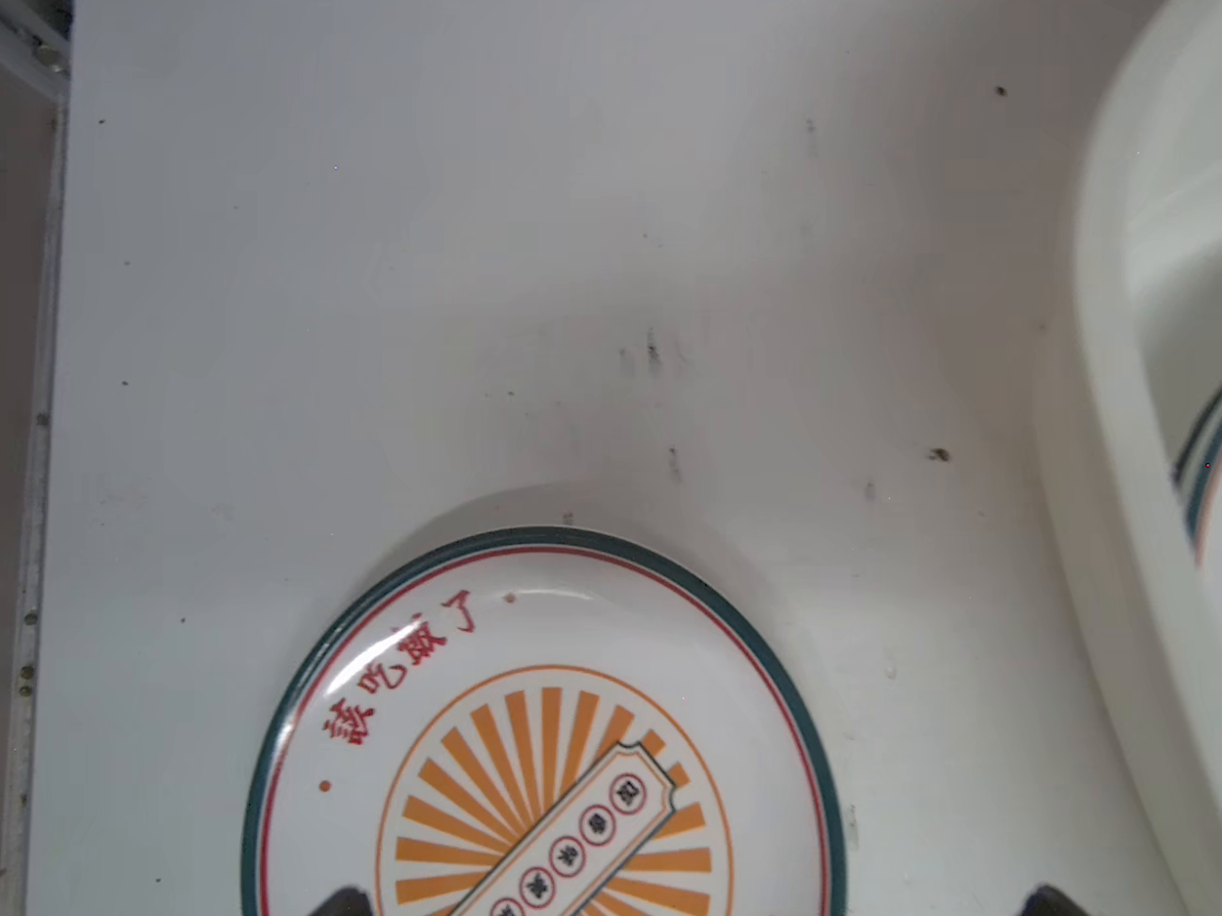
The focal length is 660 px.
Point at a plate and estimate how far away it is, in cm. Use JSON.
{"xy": [541, 759], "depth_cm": 20.8}
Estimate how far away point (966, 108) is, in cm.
21.9
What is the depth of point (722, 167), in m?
0.229
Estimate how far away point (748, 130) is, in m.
0.229
